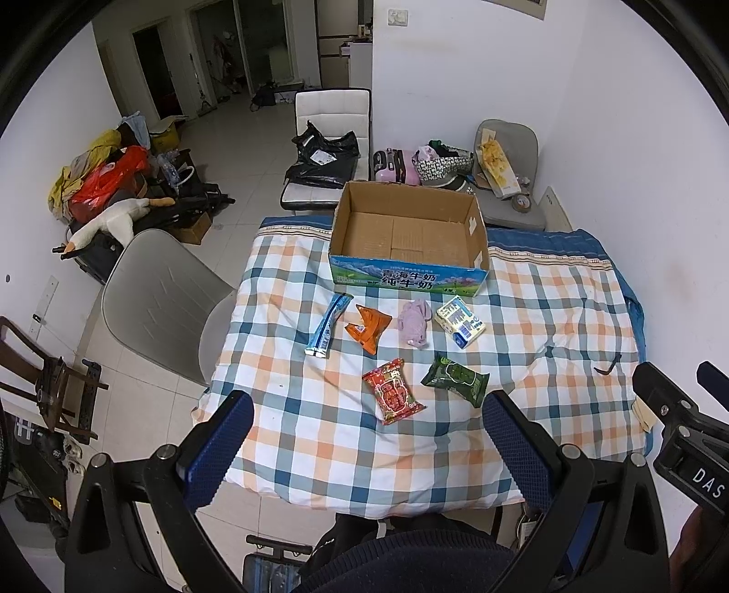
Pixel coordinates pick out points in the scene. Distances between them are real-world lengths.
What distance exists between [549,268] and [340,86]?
13.139ft

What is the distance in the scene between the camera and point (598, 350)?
57.1 centimetres

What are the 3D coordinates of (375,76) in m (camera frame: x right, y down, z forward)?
(0.045, -1.173, 1.048)

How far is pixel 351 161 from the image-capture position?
134.9cm

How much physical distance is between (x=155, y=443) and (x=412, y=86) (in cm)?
229.9

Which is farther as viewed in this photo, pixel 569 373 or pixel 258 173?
pixel 258 173

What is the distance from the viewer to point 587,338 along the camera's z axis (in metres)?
0.58

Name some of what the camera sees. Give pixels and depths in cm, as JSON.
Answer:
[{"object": "open cardboard box", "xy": [408, 276], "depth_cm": 59.5}, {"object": "red packet", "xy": [393, 392], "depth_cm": 50.8}, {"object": "purple soft toy", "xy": [414, 322], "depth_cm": 57.3}]

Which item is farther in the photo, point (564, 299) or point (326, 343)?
point (564, 299)

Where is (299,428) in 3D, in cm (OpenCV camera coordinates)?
(-12.9, 22.7, 48.9)

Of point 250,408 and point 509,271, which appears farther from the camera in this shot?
point 509,271

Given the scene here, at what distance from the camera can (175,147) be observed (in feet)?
8.47

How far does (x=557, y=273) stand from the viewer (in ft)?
2.17

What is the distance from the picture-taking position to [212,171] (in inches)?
86.46

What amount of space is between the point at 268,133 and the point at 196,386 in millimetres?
2703

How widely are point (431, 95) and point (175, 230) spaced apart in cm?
191.4

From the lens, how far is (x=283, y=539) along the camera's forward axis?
0.88 metres

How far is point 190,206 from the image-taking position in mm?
1593
